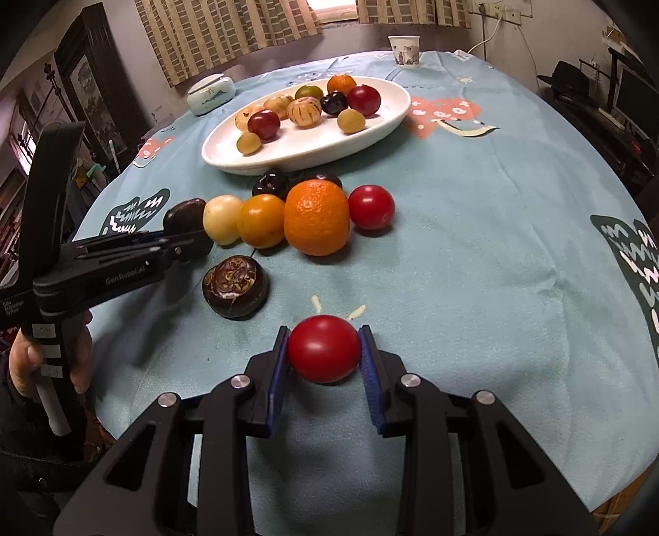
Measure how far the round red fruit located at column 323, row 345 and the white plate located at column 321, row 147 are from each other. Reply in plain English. Looks like 0.148m.
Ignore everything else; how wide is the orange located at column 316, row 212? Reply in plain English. Just about 0.038m.
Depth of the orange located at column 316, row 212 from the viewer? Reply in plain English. The depth is 0.136m.
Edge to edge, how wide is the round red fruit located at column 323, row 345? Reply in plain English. Somewhere near 0.031m.
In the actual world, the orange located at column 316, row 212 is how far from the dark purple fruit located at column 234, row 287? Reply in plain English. Roughly 0.064m in a straight line.
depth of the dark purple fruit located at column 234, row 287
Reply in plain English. Depth: 0.140m.
